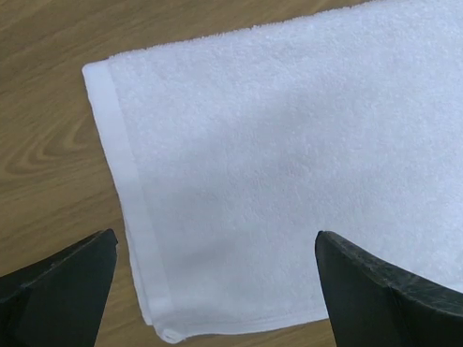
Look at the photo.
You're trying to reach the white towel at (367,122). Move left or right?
right

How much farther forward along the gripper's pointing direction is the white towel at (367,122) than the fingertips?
9.0 cm

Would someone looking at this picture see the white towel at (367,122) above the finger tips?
yes

